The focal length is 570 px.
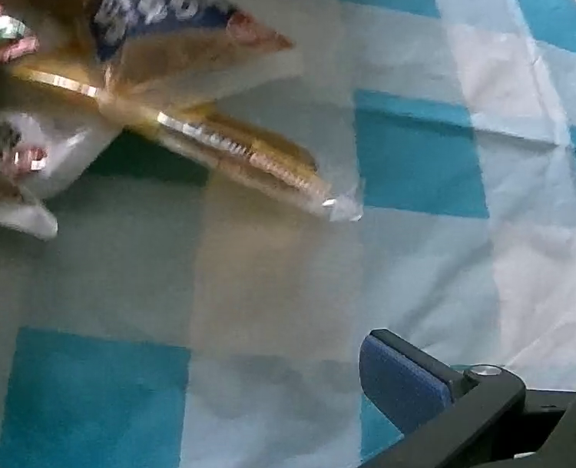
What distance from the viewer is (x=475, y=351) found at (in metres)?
0.19

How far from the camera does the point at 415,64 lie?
24.5cm

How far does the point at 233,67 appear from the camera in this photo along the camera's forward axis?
0.661ft

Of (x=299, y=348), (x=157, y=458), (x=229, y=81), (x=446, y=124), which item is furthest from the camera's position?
(x=446, y=124)

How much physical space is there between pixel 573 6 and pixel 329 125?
211 millimetres

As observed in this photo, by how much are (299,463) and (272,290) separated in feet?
0.18

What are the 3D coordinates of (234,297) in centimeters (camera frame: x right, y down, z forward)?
(-1.7, 2.0, 18.0)

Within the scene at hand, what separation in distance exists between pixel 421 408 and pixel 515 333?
4.14 inches

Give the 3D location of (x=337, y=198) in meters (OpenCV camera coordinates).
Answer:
(0.018, -0.012, 0.203)

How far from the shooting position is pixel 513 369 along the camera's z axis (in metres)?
0.19

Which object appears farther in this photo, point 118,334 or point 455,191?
point 455,191

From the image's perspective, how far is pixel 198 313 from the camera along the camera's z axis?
175mm

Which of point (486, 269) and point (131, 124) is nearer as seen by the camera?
point (131, 124)

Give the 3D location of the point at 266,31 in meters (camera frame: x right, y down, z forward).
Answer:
(-0.007, -0.077, 0.211)

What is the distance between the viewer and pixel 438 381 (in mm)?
100

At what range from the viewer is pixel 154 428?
157 mm

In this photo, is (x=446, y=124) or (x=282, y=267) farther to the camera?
(x=446, y=124)

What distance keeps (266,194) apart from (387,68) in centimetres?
8.7

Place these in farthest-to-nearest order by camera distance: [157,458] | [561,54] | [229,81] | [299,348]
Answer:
[561,54] → [229,81] → [299,348] → [157,458]

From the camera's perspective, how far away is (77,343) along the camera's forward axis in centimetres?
16.2

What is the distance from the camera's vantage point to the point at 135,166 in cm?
19.2

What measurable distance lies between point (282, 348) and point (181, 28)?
11.3cm

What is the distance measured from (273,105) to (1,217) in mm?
109
